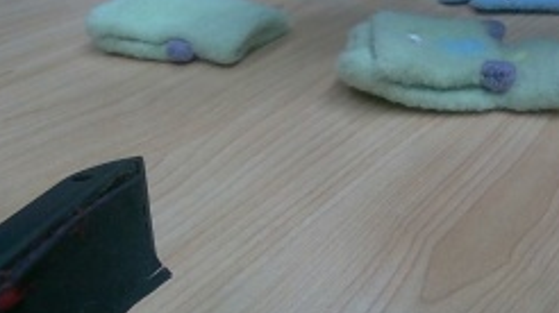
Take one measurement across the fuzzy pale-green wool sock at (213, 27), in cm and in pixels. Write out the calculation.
True span ≈ 11.7 cm
Edges: (90, 14), (282, 35)
Span in the image = √((282 - 90)² + (35 - 14)²) = 193 px
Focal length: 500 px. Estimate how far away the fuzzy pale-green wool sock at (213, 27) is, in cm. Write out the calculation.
Depth = focal length · true span / span in the image = 500 · 11.7 / 193 = 30.3 cm
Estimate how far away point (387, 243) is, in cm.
17.2
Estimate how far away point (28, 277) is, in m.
0.059
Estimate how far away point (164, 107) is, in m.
0.251
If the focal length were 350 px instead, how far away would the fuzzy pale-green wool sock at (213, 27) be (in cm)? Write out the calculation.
Depth = focal length · true span / span in the image = 350 · 11.7 / 193 = 21.2 cm
